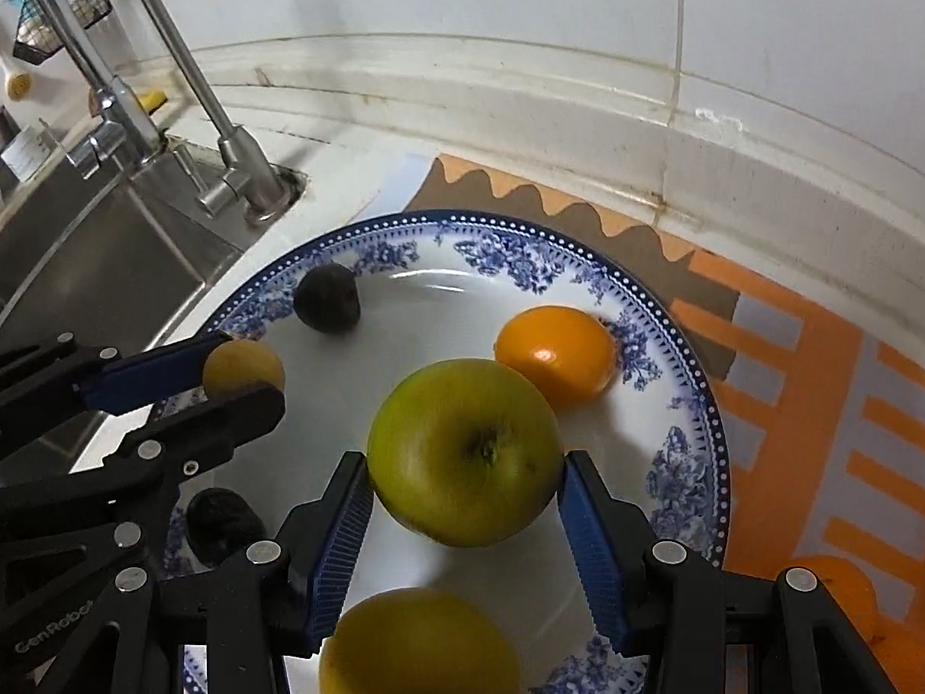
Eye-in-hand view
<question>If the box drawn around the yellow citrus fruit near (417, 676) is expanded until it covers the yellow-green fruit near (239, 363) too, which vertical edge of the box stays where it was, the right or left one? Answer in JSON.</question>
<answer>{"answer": "right"}</answer>
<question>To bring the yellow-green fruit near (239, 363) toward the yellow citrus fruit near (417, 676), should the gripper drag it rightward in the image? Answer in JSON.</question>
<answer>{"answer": "yes"}</answer>
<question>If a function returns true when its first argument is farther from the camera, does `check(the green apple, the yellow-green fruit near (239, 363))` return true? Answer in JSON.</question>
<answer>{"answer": "no"}</answer>
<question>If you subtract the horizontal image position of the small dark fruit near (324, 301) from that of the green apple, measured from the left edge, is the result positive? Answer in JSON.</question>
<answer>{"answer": "yes"}</answer>
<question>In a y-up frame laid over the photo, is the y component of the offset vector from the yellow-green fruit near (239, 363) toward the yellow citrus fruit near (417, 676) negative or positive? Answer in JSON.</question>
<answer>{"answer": "negative"}</answer>
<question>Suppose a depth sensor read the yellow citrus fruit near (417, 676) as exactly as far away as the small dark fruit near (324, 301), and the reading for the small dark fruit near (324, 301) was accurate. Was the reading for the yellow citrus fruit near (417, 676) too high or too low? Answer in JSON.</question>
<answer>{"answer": "too high"}</answer>
